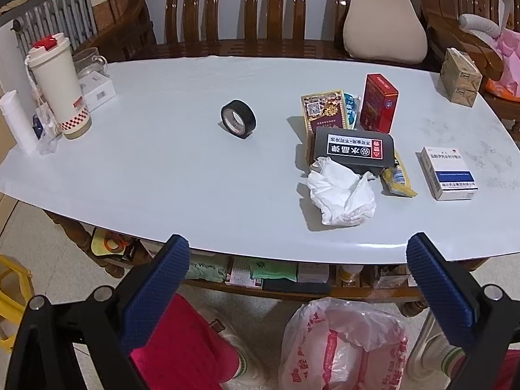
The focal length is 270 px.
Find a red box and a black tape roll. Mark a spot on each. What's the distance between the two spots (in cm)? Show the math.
Red box: at (380, 93), depth ≈ 34.6 cm
Black tape roll: at (237, 116), depth ≈ 36.7 cm
Difference across the image ≈ 19.6 cm
Depth difference = 36.7 − 34.6 = 2.1 cm
Total distance = √(difference across the image² + depth difference²) = √(19.6² + 2.1²) = 19.7 cm
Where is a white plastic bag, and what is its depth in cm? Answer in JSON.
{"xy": [343, 358], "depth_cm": 55.5}
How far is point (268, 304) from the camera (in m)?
0.687
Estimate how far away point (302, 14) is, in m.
1.244
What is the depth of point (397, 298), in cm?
55.0
